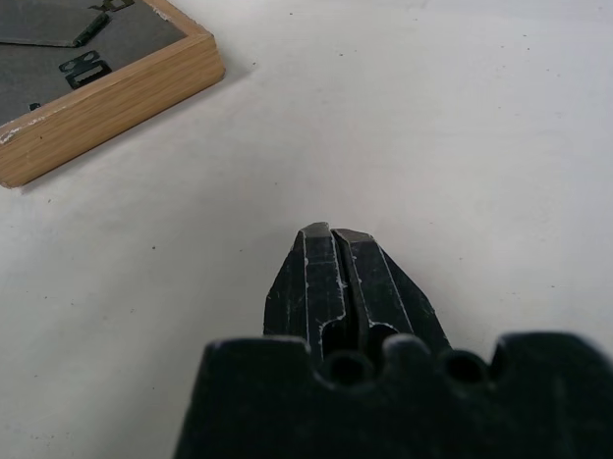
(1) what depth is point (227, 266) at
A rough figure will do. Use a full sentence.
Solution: In camera coordinates, point (227, 266) has a depth of 117 mm.
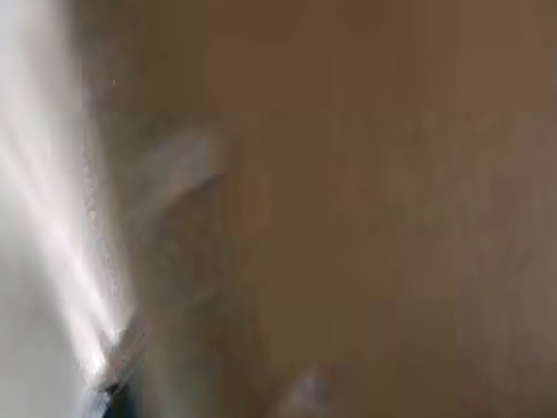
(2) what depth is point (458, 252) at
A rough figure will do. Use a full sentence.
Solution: In camera coordinates, point (458, 252) has a depth of 60 mm.
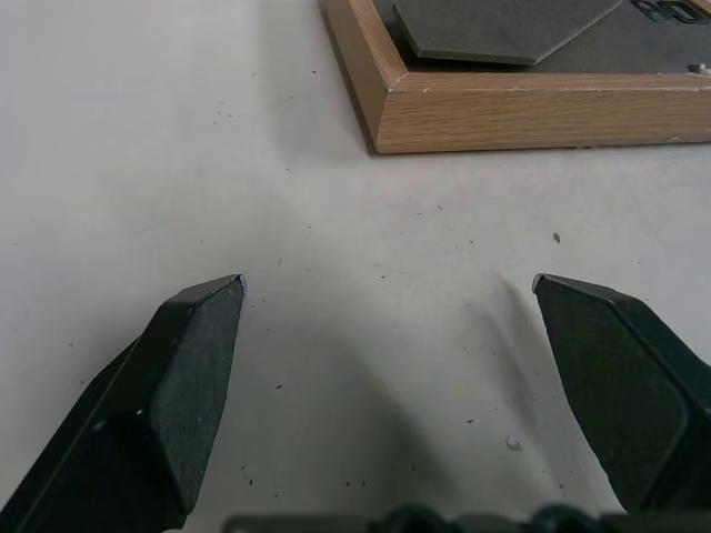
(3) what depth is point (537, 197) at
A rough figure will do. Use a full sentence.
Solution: In camera coordinates, point (537, 197) has a depth of 141 mm.
